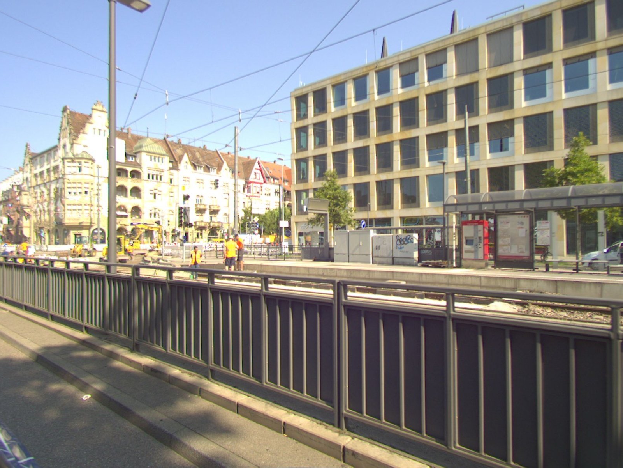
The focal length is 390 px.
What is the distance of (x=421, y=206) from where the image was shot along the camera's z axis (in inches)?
1452

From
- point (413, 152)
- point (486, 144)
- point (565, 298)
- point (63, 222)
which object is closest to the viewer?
point (565, 298)

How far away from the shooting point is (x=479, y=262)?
15848mm

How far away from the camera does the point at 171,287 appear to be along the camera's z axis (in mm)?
9575

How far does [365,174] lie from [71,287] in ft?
122

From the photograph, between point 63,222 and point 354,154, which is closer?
point 354,154

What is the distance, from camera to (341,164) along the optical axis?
43.2 meters

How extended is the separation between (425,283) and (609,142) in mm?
24058

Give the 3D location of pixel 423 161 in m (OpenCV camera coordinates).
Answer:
(10.58, -6.61, 36.79)

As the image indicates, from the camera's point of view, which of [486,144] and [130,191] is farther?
[130,191]

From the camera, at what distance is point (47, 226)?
2844 inches

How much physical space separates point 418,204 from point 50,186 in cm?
6828

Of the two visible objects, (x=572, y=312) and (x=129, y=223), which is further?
(x=129, y=223)

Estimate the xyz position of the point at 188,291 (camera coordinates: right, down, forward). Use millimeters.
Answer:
(-2764, 1251, 8658)

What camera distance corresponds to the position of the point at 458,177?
35.0m

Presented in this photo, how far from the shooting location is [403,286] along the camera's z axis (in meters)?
12.8

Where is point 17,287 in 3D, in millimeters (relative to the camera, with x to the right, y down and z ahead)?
(-5578, 991, 7254)

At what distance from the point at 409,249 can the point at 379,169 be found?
76.0 ft

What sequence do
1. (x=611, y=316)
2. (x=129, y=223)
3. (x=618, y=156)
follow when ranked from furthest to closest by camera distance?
(x=129, y=223) > (x=618, y=156) > (x=611, y=316)

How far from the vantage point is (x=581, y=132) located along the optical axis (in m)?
23.7

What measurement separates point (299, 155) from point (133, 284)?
38.0 meters

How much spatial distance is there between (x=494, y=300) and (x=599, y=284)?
309cm

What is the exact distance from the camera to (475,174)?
34.1 meters
